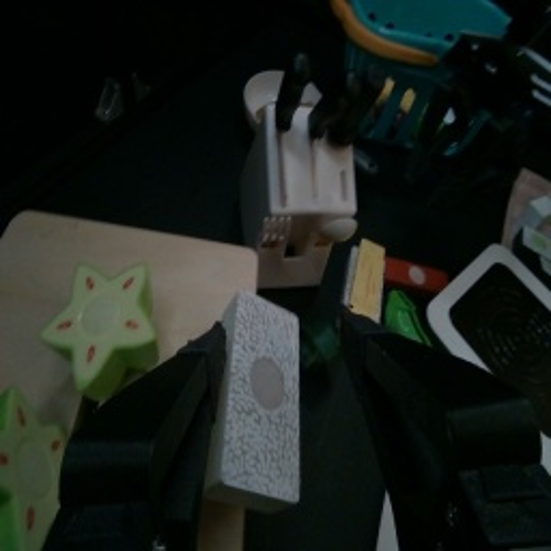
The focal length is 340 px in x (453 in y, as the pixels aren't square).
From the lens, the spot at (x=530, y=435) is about 2.8 inches away.
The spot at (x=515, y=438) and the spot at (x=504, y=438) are 0.1 inches apart.
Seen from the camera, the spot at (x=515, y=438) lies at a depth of 2.8 inches.
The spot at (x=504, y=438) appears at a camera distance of 2.8 inches.
